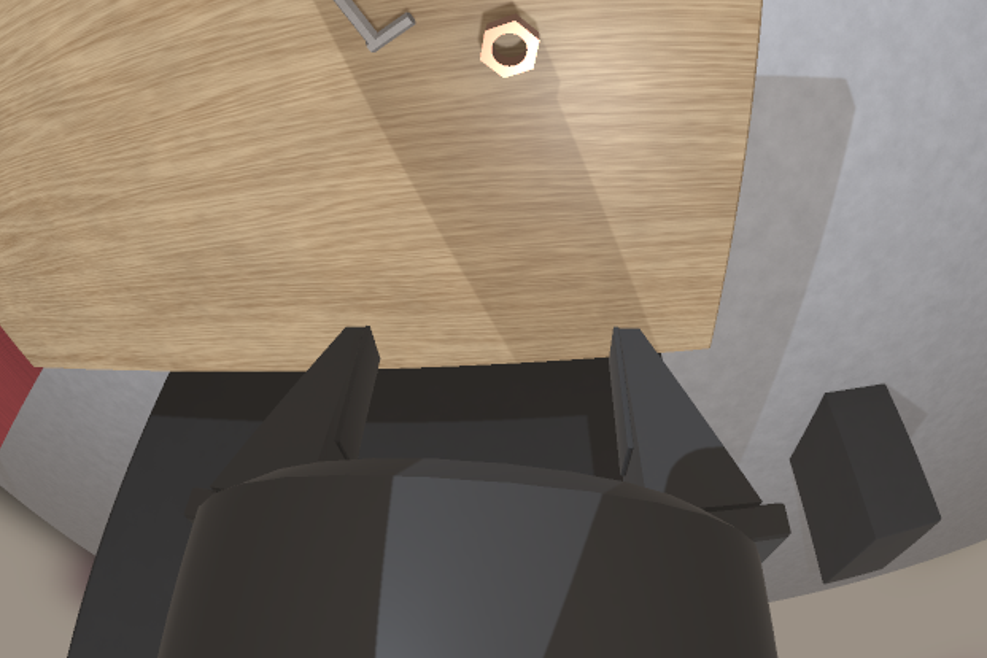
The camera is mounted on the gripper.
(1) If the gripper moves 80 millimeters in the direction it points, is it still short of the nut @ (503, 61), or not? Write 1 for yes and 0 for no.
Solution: 1
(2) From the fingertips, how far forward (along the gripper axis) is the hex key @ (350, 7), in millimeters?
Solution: 182 millimeters
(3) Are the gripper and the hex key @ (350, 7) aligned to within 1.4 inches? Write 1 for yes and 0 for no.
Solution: 0
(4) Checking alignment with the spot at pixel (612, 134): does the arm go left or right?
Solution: right
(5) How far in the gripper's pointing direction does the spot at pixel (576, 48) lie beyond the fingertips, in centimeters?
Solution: 19.0 centimeters
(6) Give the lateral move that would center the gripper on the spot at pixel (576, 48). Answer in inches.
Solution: 1.1 inches right
